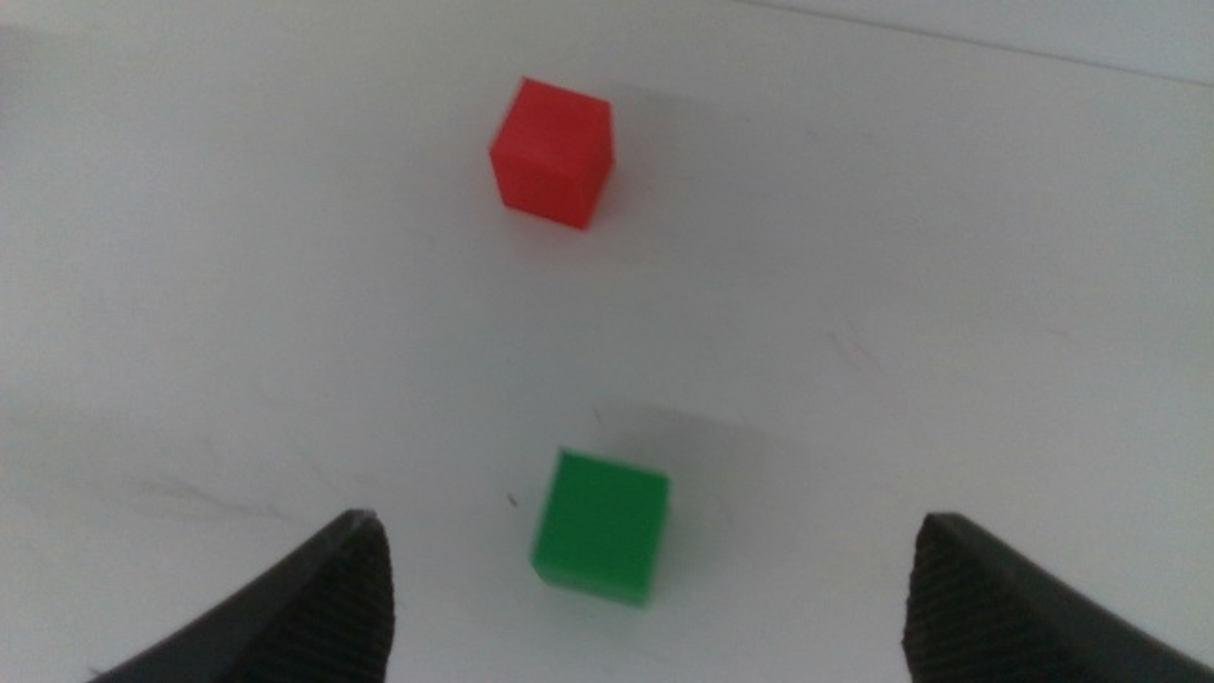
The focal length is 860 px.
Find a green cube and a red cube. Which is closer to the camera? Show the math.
Green cube: pixel (602, 524), depth ~ 36.8 cm
Red cube: pixel (552, 150), depth ~ 45.2 cm
Comparison: 36.8 < 45.2
Closer to the camera: green cube
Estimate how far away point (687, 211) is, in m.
0.497
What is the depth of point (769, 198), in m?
0.499
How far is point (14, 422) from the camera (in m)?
0.450
